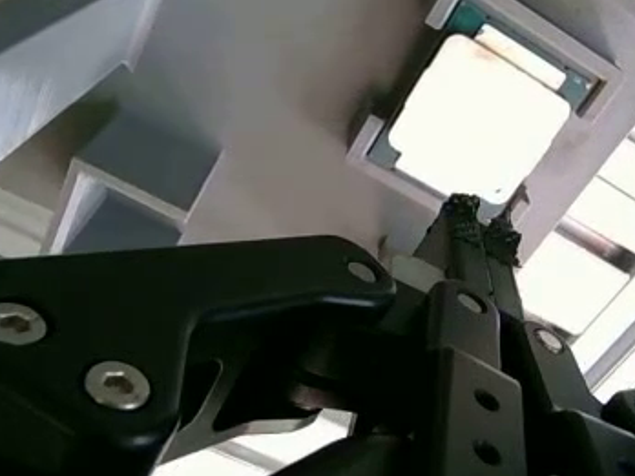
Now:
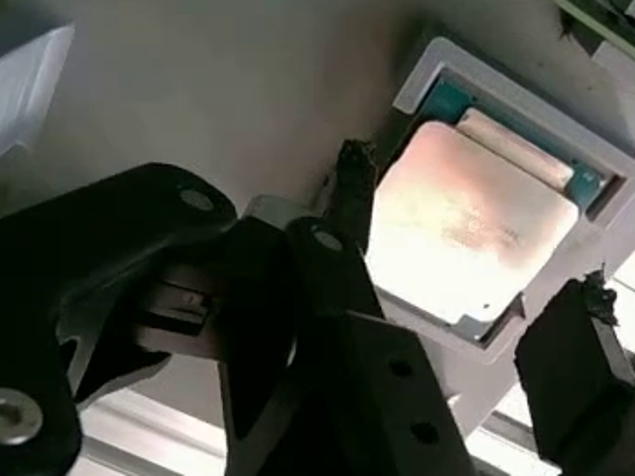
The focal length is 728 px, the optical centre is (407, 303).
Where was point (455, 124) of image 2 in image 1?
[473, 37]
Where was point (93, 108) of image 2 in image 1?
[184, 32]
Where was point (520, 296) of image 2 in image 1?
[524, 185]
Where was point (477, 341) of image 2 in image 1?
hidden
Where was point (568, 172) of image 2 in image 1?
[561, 76]
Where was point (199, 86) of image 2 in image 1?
[270, 12]
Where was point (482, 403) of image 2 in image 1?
hidden
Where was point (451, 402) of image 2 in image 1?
hidden
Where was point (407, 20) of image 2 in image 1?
out of view
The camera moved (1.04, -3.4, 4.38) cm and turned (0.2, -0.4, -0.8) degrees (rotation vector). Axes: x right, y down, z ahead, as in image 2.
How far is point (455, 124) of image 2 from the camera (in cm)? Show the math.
In image 1: (473, 37)
Lens distortion: small
With the camera's turn undone = (473, 37) rotated by (-0.2, 0.4, 0.8) degrees = (482, 41)
Shift in y = 41 − 124 = -83 px
Pixels from centre = 41 − 303 = -262 px
Depth = (focal length × move down − pixels from centre × move ahead) ÷ shift = (728 × (-3.4) − (-262) × 4.38) ÷ (-83) = (-2475.2 − (-1147.56)) ÷ (-83) = -1327.64 ÷ (-83) = 16.0 cm
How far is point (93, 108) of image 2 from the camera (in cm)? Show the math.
In image 1: (184, 32)
Lens distortion: small
With the camera's turn undone = (184, 32) rotated by (-0.2, 0.4, 0.8) degrees = (194, 32)
Shift in x = 194 − 93 = 101 px
Pixels from centre = 194 − 407 = -213 px
Depth = (focal length × move right − pixels from centre × move ahead) ÷ shift = (728 × 1.04 − (-213) × 4.38) ÷ 101 = (757.12 − (-932.94)) ÷ 101 = 1690.06 ÷ 101 = 16.7 cm
